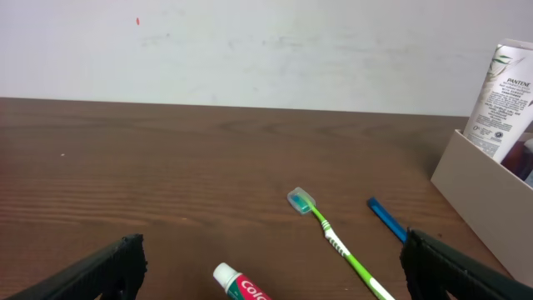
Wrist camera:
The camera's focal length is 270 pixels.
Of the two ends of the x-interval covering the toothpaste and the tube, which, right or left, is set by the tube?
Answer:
right
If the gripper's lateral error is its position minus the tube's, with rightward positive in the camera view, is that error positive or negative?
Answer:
negative
